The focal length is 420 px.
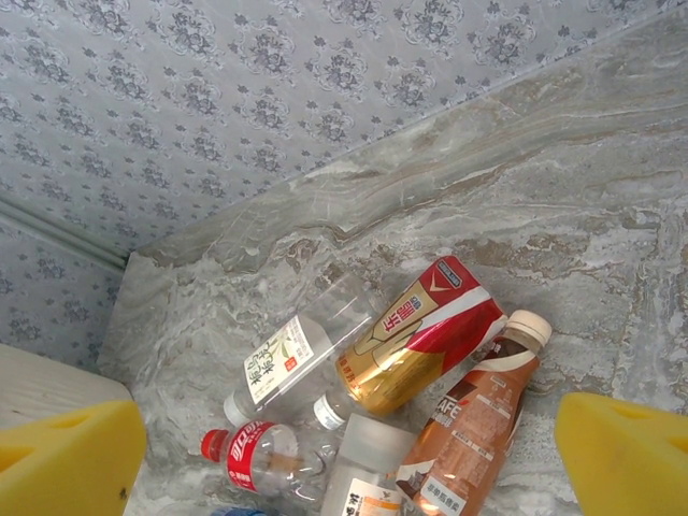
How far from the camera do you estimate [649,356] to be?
0.294m

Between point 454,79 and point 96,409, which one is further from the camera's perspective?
point 454,79

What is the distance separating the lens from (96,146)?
60.1 centimetres

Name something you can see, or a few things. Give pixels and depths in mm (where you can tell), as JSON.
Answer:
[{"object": "red-gold carton", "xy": [426, 344], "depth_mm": 326}, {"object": "red-labelled bottle", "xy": [253, 453], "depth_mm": 366}, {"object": "clear white-labelled bottle", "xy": [289, 355]}, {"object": "brown coffee bottle", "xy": [474, 429], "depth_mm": 284}]

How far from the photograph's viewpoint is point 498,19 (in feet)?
1.445

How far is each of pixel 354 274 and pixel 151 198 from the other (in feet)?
1.376

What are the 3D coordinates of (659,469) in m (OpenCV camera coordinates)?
(0.048, 0.033, 0.064)

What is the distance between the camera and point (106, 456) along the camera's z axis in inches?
3.20

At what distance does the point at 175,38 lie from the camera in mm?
461

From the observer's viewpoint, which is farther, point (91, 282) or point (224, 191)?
point (91, 282)

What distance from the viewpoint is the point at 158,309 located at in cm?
66.7

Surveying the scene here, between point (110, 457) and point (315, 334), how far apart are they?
1.103 ft

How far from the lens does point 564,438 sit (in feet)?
0.298

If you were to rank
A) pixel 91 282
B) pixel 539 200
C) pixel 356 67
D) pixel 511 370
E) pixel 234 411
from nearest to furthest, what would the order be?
pixel 511 370 < pixel 539 200 < pixel 234 411 < pixel 356 67 < pixel 91 282

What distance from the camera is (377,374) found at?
1.100ft

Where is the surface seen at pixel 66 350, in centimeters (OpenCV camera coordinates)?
(-49.0, 16.2, 72.9)

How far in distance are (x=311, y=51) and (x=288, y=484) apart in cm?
44.3
